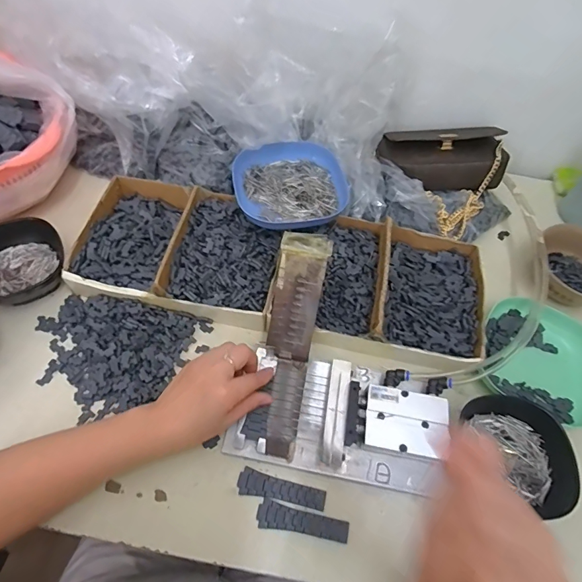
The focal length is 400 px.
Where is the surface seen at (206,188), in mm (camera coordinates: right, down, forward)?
(-113, -137, 530)

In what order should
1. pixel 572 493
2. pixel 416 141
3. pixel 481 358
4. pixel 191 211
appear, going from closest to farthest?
pixel 572 493 → pixel 481 358 → pixel 191 211 → pixel 416 141

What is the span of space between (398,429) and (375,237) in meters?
0.24

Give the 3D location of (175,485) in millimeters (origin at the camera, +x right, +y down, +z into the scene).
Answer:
(-112, 189, 387)

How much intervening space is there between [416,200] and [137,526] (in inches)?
19.17

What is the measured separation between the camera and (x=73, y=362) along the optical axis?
1.435 feet

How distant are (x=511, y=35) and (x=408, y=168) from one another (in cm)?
21.9

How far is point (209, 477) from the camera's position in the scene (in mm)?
392

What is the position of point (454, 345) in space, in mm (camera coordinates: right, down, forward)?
(184, 61, 446)

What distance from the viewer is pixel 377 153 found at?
60.2 centimetres

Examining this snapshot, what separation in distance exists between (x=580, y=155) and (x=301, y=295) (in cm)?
50.5

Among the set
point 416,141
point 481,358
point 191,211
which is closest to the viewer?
point 481,358

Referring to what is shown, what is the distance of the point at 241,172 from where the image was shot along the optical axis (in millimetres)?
530

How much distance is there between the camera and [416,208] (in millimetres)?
540

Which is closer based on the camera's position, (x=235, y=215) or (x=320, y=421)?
(x=320, y=421)

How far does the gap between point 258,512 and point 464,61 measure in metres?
0.63

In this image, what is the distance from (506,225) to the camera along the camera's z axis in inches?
23.09

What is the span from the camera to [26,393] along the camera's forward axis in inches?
18.01

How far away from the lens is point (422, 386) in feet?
1.41

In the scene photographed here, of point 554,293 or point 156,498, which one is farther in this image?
point 554,293

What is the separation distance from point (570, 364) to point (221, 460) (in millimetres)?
415

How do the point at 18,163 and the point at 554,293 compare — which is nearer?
the point at 18,163

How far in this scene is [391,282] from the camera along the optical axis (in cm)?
47.7
